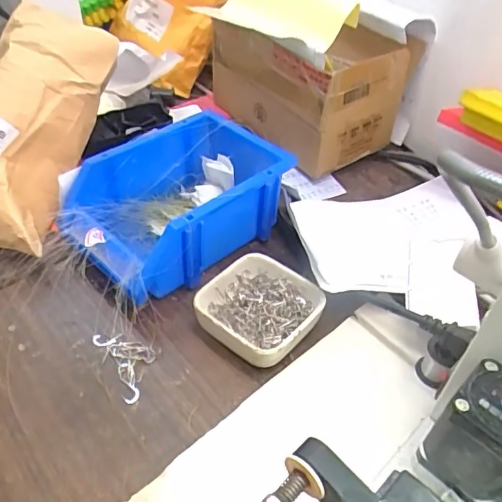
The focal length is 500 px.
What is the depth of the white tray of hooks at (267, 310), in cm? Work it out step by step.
Edge pixels: (216, 275), (302, 340)
Real size ≈ 8.4 cm
Size in pixels = sqrt((302 - 216)^2 + (340 - 275)^2) = 108 px
Depth = focal length * real size / size in pixels = 500 * 8.4 / 108 = 38.9 cm
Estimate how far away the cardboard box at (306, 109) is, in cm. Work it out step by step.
Edge pixels: (212, 50), (425, 50)
Real size ≈ 24.3 cm
Size in pixels = 425 - 212 = 213 px
Depth = focal length * real size / size in pixels = 500 * 24.3 / 213 = 57.0 cm
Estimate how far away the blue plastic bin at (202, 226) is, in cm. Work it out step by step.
Edge pixels: (83, 247), (295, 157)
Real size ≈ 20.5 cm
Size in pixels = sqrt((295 - 83)^2 + (247 - 157)^2) = 230 px
Depth = focal length * real size / size in pixels = 500 * 20.5 / 230 = 44.6 cm
